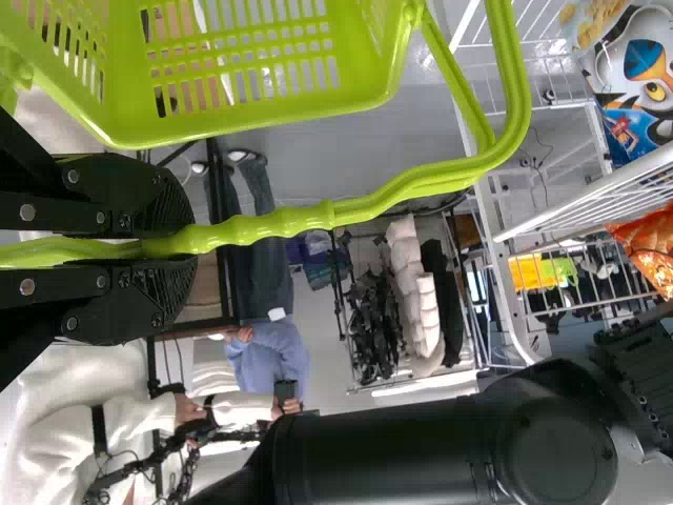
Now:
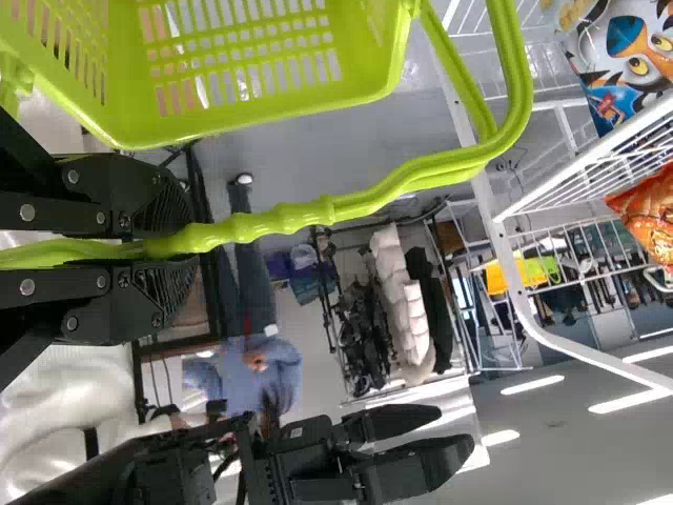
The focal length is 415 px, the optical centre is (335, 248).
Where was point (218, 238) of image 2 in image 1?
moved
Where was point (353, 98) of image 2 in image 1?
moved
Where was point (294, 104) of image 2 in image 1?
moved
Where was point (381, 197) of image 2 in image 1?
moved
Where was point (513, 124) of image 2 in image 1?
moved
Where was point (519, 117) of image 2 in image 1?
moved
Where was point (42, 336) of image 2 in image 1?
on the gripper
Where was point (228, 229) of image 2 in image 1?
moved
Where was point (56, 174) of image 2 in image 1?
on the gripper
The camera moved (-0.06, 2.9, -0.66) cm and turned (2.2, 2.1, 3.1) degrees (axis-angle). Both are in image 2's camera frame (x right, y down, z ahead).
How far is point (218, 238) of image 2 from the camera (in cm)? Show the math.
Same point in image 1: it moved, so can't triangulate
Depth ≈ 16.5 cm
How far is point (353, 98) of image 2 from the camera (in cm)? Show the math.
Same point in image 1: it moved, so can't triangulate
Depth ≈ 33.4 cm
